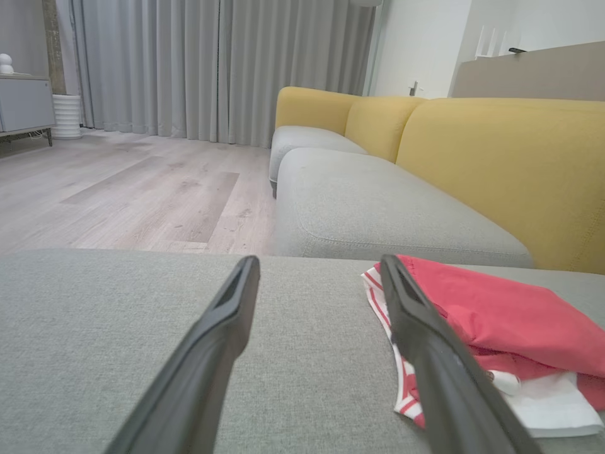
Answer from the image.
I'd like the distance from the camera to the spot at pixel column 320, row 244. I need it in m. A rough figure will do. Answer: 0.59
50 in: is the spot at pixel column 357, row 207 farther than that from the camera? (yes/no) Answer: No
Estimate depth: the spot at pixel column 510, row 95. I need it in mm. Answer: 1243
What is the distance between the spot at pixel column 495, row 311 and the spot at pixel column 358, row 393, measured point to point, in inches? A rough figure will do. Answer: 5
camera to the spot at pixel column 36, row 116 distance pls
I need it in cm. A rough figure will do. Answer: 218
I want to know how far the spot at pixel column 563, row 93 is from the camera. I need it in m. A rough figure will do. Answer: 0.99
